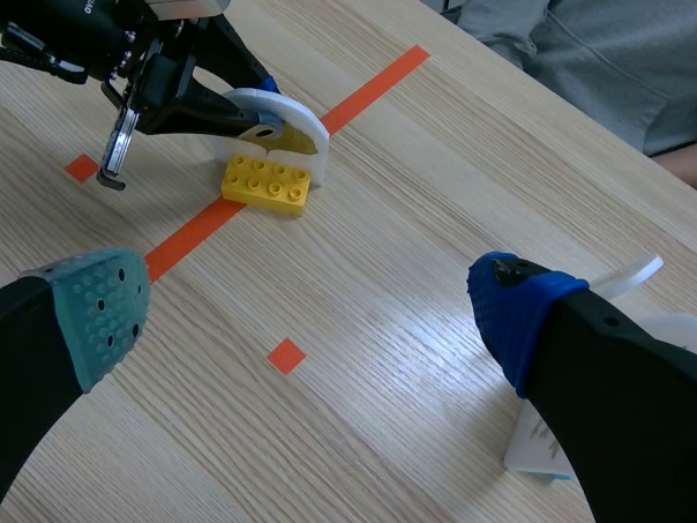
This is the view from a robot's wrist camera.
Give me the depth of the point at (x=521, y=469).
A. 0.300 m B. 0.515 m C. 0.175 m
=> A
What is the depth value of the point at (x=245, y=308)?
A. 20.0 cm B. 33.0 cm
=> B
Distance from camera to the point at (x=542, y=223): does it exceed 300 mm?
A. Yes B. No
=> A
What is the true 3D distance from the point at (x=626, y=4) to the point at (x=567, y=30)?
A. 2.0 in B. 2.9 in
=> B
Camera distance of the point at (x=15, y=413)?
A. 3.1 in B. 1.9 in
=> A
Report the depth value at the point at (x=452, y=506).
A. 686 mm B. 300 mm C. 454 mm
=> B
